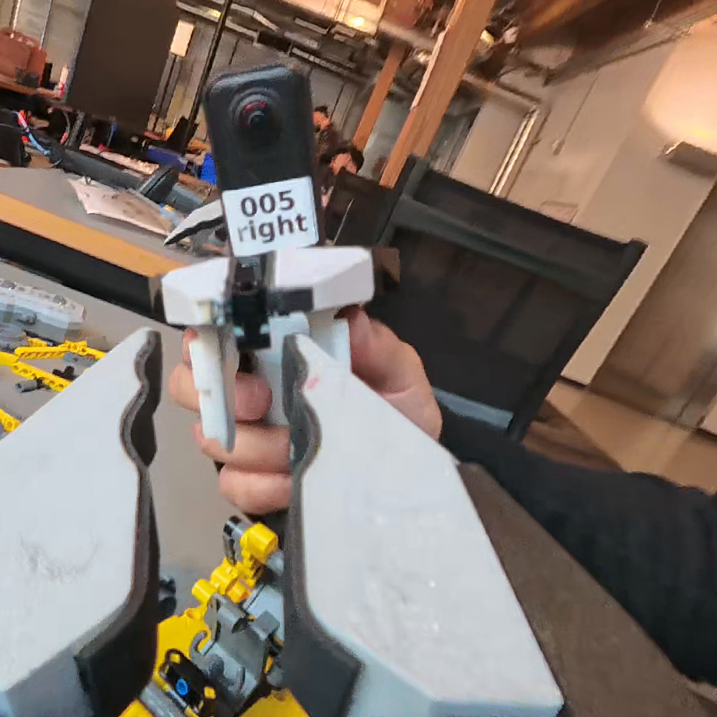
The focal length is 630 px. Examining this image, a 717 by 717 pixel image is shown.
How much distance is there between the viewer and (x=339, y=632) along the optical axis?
0.226 feet

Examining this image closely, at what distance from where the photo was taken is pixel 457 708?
0.064 meters

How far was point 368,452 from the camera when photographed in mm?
98

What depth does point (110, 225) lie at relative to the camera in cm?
77.6

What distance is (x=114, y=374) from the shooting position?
4.24 inches

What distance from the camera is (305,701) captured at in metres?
0.074

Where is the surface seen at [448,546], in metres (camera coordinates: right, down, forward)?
(0.011, 0.025, 0.084)

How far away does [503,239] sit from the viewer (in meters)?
1.162

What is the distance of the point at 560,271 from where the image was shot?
1193 millimetres

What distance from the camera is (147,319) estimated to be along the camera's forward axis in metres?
0.754
